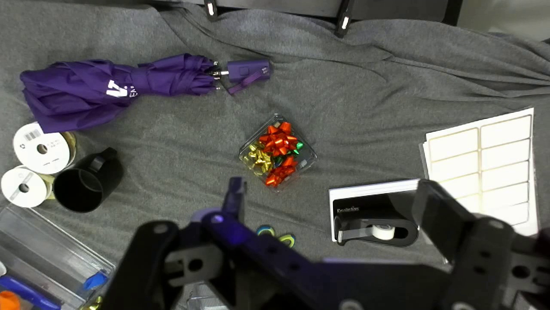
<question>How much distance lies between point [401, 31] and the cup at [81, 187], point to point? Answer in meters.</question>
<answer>~0.66 m</answer>
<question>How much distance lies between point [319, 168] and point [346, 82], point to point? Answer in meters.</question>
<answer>~0.18 m</answer>
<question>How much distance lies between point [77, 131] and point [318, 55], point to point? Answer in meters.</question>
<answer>~0.48 m</answer>
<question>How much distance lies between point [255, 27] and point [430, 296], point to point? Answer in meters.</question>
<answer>~0.55 m</answer>
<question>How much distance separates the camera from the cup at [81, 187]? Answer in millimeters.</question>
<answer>~591 mm</answer>
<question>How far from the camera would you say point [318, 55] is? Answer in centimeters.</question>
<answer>~58 cm</answer>
